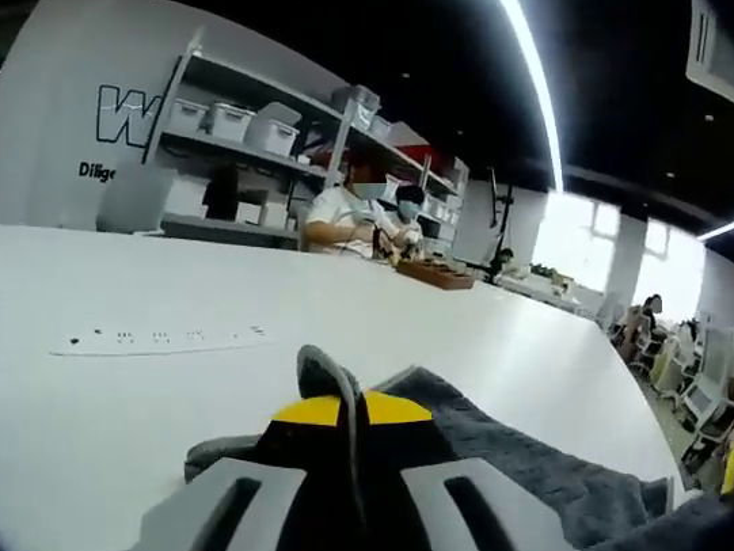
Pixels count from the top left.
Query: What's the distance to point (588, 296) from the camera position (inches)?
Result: Close to 169.4 inches.
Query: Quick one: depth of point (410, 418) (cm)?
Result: 8.2 centimeters or so.
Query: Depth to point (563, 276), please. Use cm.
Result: Roughly 305.9 centimeters.
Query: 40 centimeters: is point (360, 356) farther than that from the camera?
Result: No
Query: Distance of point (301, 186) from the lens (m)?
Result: Close to 2.824 meters.
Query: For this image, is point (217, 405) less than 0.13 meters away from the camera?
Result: No
